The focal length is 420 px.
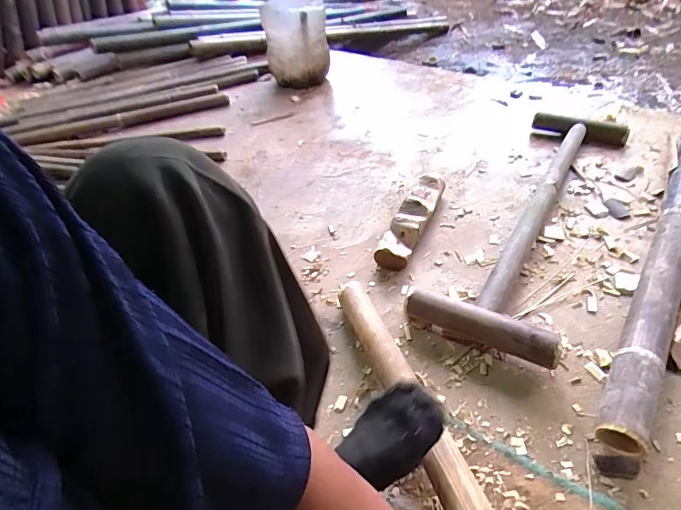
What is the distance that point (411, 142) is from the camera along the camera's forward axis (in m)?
1.206

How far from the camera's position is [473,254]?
34.02 inches

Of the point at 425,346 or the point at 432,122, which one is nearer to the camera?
the point at 425,346

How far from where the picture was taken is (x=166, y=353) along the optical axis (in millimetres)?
206

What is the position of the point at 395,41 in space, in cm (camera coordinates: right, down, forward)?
(29.8, -113.1, 221.3)

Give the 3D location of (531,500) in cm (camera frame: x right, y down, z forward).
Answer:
(24.7, 31.6, 52.4)

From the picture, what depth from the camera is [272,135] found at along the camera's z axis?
133.0 cm

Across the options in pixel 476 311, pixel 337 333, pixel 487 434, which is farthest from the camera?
pixel 337 333

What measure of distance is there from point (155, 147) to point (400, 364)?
0.464 meters

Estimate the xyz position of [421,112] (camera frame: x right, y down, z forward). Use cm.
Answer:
(27.0, -46.8, 136.1)

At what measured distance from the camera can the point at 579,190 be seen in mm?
971

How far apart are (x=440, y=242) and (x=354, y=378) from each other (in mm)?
369

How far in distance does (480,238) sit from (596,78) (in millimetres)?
1470

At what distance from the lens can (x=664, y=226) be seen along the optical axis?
2.519 ft

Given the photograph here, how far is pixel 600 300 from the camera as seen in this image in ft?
2.396

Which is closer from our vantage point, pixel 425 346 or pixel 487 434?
pixel 487 434

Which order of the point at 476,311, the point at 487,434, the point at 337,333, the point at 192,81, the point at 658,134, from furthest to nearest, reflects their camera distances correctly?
the point at 192,81 → the point at 658,134 → the point at 337,333 → the point at 476,311 → the point at 487,434

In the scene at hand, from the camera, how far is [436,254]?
87.2 centimetres

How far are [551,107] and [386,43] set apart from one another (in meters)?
1.148

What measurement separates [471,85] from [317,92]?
552 millimetres

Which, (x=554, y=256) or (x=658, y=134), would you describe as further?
(x=658, y=134)

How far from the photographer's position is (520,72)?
198.5 cm

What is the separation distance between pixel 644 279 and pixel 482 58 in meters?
1.817
